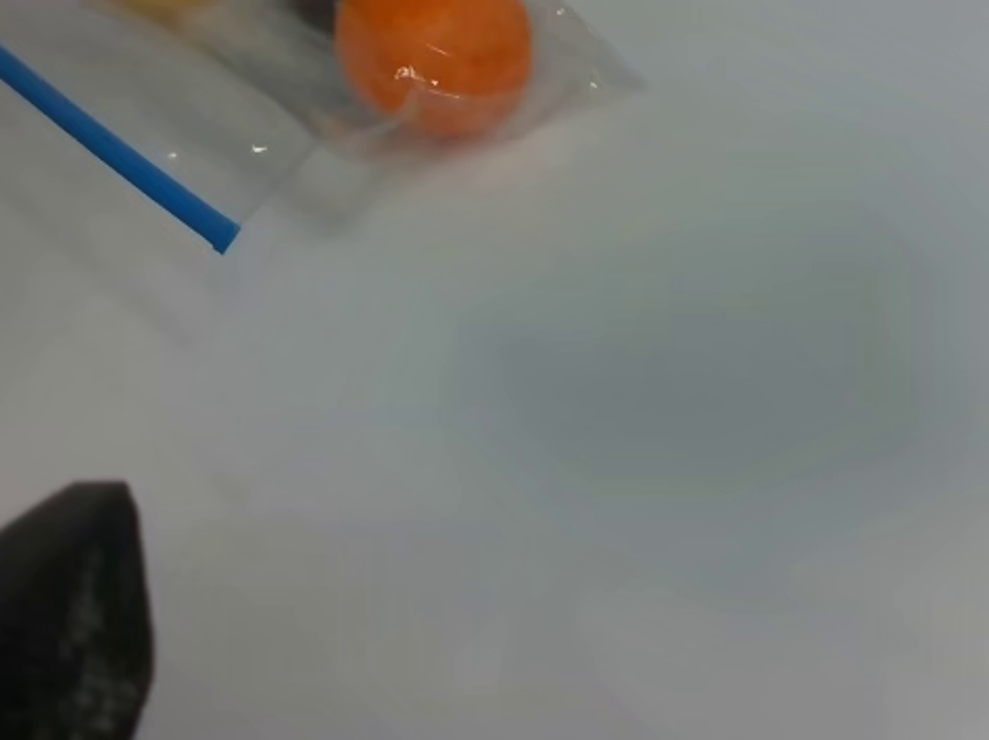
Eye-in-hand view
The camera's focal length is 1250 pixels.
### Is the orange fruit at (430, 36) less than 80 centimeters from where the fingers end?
yes

